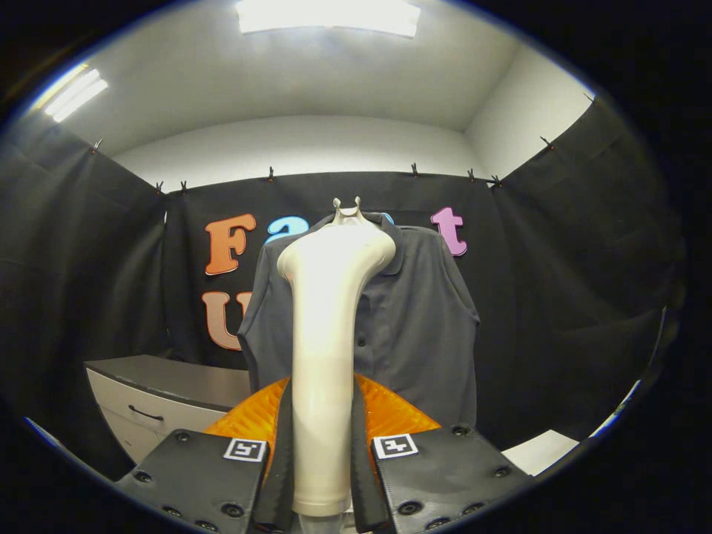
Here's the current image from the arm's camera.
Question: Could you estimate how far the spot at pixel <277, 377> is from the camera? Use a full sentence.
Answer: Seen from the camera, the spot at pixel <277, 377> lies at a depth of 37.7 cm.

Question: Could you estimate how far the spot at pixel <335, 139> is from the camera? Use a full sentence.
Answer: Seen from the camera, the spot at pixel <335, 139> lies at a depth of 174.8 cm.

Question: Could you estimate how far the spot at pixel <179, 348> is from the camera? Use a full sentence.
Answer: Seen from the camera, the spot at pixel <179, 348> lies at a depth of 93.9 cm.

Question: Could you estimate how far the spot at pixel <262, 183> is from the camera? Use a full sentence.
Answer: Seen from the camera, the spot at pixel <262, 183> lies at a depth of 121.5 cm.

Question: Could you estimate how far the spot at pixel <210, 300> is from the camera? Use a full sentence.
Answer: Seen from the camera, the spot at pixel <210, 300> lies at a depth of 100.8 cm.

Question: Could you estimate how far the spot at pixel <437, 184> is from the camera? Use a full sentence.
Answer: Seen from the camera, the spot at pixel <437, 184> lies at a depth of 126.3 cm.

